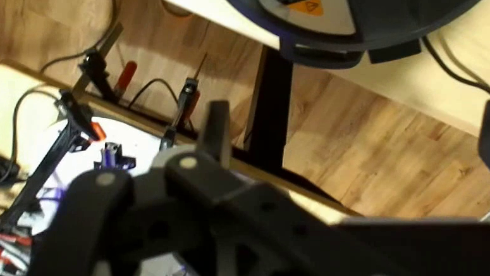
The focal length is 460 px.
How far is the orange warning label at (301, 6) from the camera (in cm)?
35.5
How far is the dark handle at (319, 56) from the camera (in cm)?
42.0
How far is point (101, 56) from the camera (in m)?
0.803
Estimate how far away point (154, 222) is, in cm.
11.2
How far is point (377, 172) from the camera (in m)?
1.919
